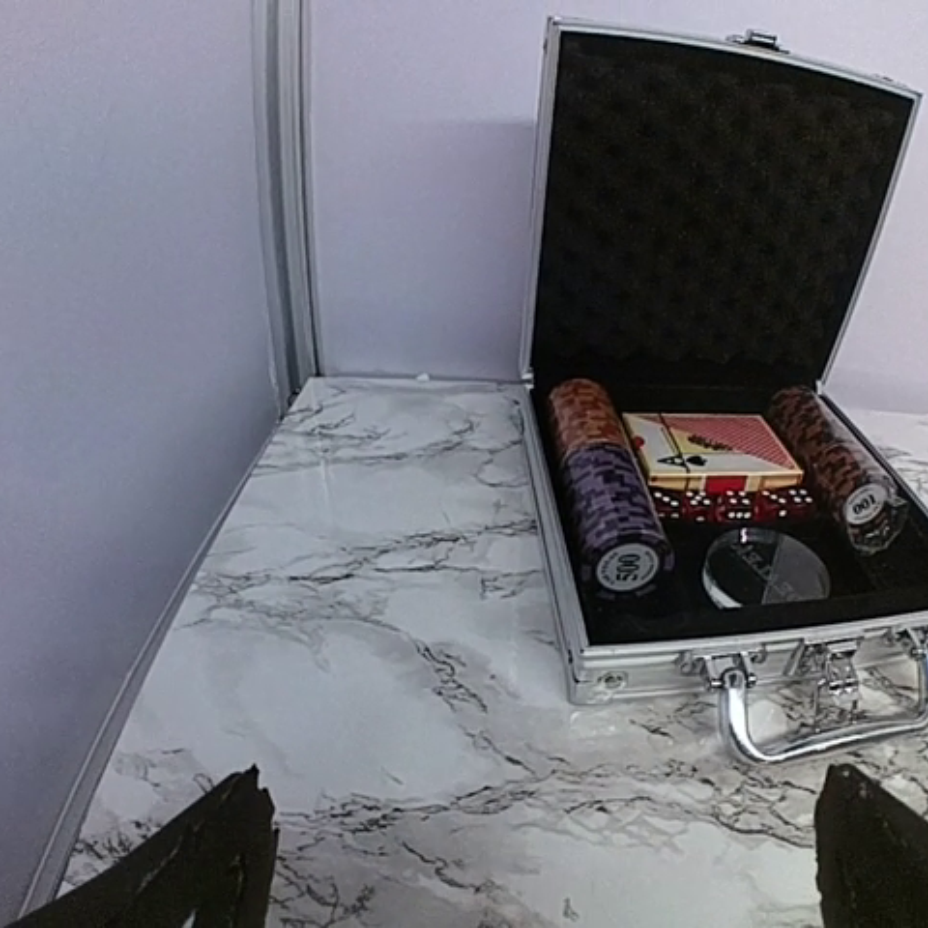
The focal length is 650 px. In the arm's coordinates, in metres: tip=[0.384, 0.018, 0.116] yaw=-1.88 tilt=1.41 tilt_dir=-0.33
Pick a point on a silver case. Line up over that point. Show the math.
Silver case: pixel (604, 671)
Where the gripper would land: below the picture
Gap right in the picture ~ 0.030 m
Gap up in the picture ~ 0.102 m
Picture right, in the arm's axes = (cos(yaw), sin(yaw)) = (cos(-1.88), sin(-1.88)) = (-0.304, -0.953)
Picture up, in the arm's axes = (-sin(yaw), cos(yaw)) = (0.953, -0.304)
Move = gap right * picture right + gap up * picture up = 0.030 * (-0.304, -0.953) + 0.102 * (0.953, -0.304) = (0.088, -0.060) m
Target = tip + move = (0.384, 0.018) + (0.088, -0.060) = (0.472, -0.042) m
Distance to move = sqrt(0.088**2 + (-0.060)**2) = 0.107 m
Already lined up (within 0.02 m)? 0.107 >= 0.02, so no
